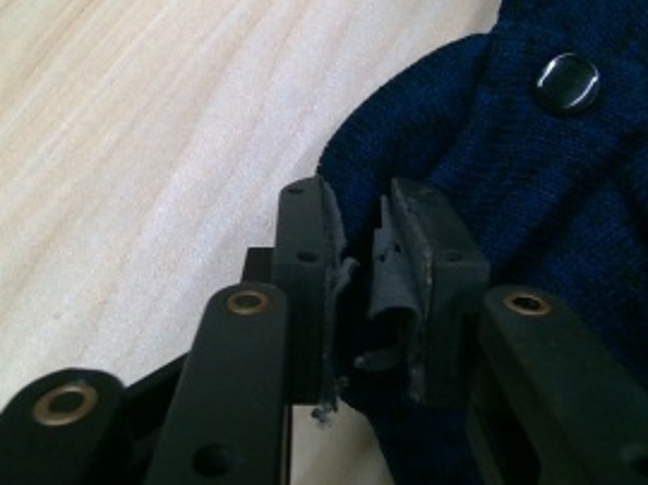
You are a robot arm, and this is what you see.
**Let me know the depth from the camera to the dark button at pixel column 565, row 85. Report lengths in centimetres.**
Its depth is about 9.2 cm.

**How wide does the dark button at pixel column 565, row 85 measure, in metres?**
0.011 m wide.

